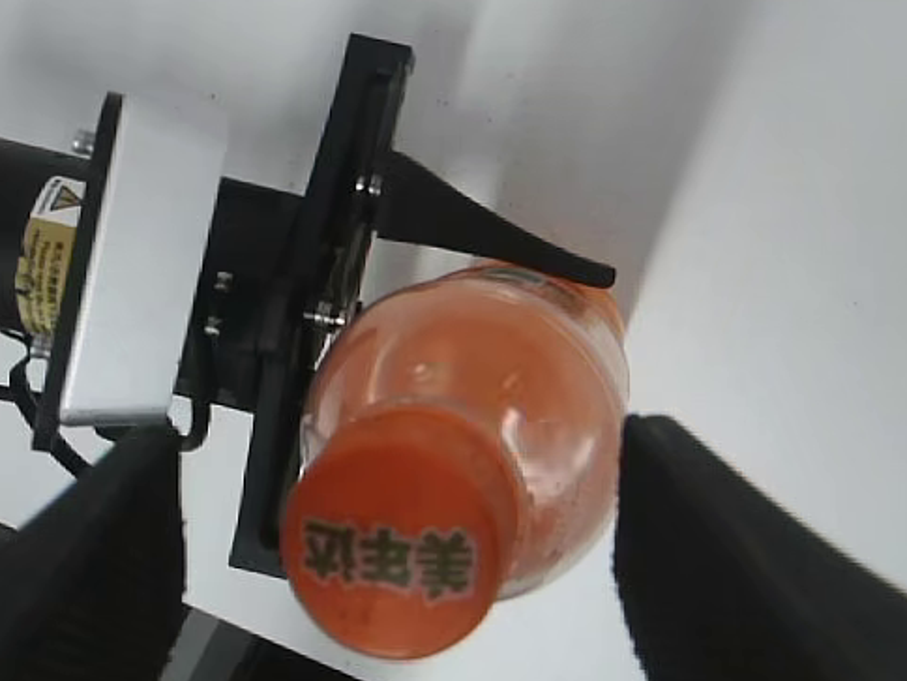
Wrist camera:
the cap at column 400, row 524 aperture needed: 28 millimeters
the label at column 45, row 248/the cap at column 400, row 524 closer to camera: The cap
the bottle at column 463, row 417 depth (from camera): 126 millimeters
